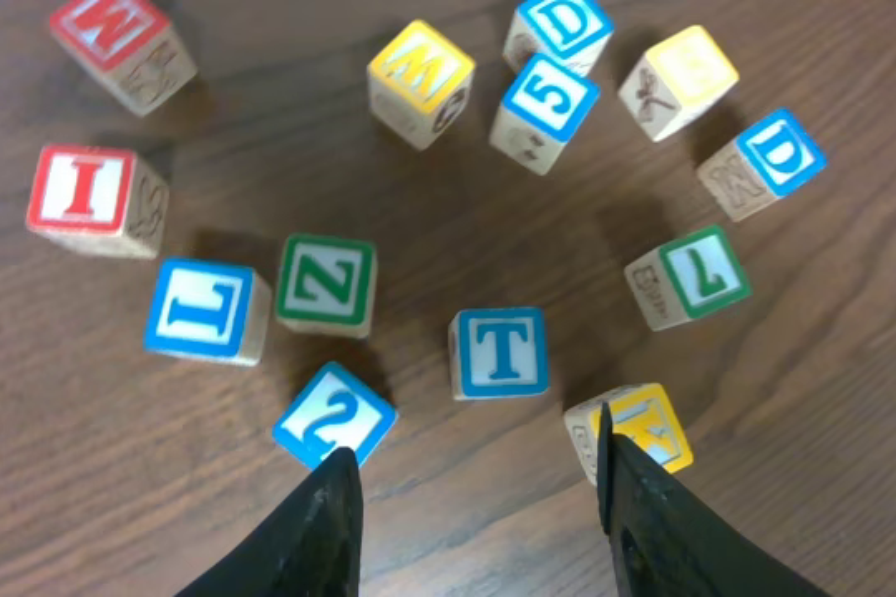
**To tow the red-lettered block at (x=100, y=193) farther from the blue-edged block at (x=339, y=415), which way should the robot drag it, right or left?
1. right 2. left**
2

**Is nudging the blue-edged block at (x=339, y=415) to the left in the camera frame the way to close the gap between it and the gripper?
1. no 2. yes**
1

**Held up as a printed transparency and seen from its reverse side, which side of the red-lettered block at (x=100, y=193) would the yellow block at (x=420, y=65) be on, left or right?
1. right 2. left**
2

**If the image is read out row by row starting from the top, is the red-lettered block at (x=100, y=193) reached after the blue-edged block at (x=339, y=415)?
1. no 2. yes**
1

